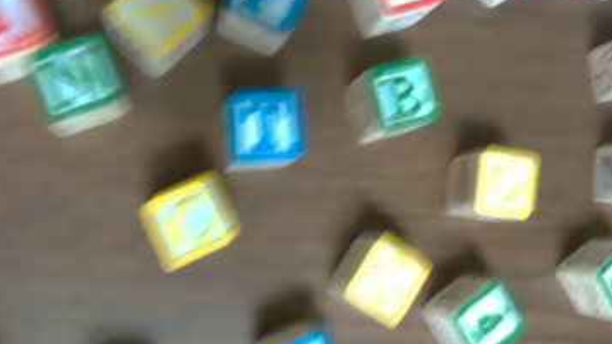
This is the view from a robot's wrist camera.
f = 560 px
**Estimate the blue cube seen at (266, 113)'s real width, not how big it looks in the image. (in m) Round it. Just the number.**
0.03

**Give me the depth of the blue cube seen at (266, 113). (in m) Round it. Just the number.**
0.24

